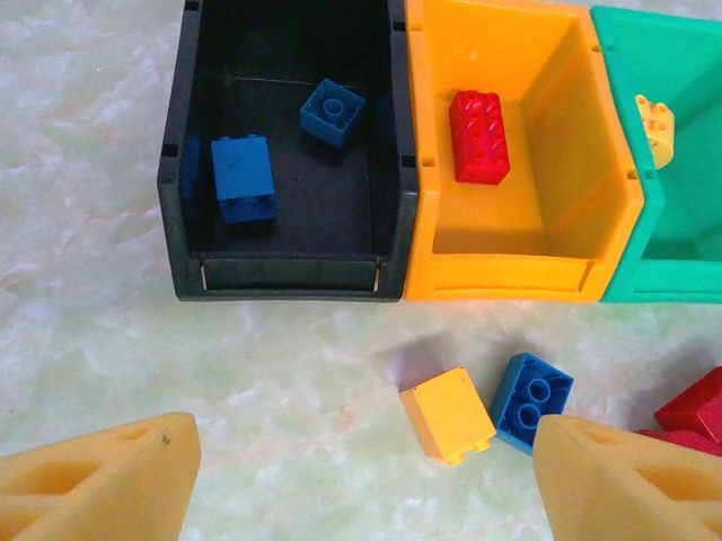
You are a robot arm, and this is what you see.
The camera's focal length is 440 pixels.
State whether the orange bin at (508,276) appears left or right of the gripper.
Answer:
Should be right.
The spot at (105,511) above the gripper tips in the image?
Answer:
No.
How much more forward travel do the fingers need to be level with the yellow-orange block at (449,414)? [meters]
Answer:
Around 0.094 m to go.
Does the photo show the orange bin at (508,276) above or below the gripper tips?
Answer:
In the photo, the orange bin at (508,276) is above the gripper tips.
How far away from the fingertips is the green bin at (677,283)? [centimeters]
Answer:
Around 25.5 cm to the green bin at (677,283).
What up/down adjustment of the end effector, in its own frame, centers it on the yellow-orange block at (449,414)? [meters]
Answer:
Shift 0.102 m down.
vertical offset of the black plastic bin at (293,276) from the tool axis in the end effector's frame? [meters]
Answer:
Shift 0.044 m down.
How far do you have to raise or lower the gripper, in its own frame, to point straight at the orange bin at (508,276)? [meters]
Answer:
Move the gripper 0.052 m down.
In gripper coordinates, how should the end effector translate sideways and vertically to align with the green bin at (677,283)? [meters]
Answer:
Move the gripper 0.186 m right and 0.064 m down.
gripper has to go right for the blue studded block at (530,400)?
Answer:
yes
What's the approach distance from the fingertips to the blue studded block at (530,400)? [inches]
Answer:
About 4.4 in along the axis.
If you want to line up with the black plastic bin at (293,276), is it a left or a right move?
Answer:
Left.
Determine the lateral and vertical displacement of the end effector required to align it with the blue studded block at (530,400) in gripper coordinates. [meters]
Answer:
Move 0.091 m right and 0.111 m down.
